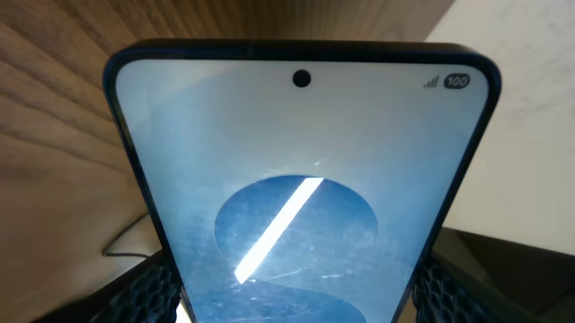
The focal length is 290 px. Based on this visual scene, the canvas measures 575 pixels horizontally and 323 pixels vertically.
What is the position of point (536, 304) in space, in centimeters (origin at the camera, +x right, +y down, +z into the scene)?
(73.2, 42.3, 85.7)

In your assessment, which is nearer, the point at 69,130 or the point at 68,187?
the point at 69,130

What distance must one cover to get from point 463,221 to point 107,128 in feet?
2.360

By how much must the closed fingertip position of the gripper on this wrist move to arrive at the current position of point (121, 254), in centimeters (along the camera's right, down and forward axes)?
(-23.2, 9.5, 30.7)

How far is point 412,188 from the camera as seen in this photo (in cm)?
6.6

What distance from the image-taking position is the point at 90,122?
0.124 meters

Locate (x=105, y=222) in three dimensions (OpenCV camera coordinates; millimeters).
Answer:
(-160, 53, 252)

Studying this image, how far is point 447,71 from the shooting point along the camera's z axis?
0.172ft

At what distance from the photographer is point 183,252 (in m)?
0.081

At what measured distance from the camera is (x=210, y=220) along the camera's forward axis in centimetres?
7.4

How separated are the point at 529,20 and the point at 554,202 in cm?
24.9

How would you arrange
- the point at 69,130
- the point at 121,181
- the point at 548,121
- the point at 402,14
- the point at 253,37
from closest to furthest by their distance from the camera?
the point at 69,130 → the point at 253,37 → the point at 121,181 → the point at 402,14 → the point at 548,121

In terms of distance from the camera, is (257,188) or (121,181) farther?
(121,181)

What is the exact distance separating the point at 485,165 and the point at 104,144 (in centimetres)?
50.3

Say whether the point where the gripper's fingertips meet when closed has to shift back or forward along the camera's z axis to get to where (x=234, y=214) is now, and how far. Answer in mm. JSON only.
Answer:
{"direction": "back", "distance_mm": 23}

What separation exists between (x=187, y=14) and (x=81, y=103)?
5.3 cm

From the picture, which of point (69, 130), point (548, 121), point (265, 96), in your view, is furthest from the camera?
point (548, 121)

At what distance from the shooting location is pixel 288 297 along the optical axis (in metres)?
0.092

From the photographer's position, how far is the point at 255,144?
0.062m

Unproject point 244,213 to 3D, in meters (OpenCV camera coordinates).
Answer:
(-0.011, 0.013, 0.072)

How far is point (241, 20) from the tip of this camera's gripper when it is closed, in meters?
0.102

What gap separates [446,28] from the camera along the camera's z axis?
0.347 meters

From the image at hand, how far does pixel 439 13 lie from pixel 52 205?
15.11 inches

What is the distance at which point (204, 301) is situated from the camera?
0.311 feet

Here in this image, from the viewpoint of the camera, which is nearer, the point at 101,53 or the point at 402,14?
the point at 101,53

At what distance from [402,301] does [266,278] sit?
1.75 inches

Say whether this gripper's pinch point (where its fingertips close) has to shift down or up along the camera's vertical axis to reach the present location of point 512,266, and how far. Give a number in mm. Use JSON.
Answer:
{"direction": "down", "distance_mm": 274}
